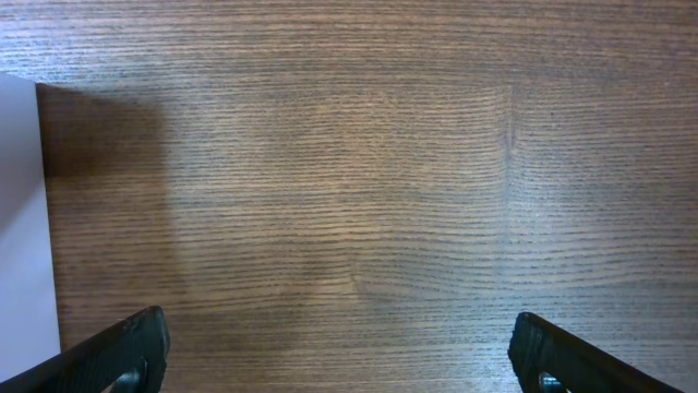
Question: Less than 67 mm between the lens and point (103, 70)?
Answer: Nope.

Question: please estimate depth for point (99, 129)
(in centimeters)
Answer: Roughly 16.2 cm.

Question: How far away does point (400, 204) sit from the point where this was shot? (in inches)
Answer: Roughly 6.7 in.

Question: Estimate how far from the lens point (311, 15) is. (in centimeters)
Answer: Roughly 16.3 cm.

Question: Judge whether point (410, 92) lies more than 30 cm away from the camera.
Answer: Nope.

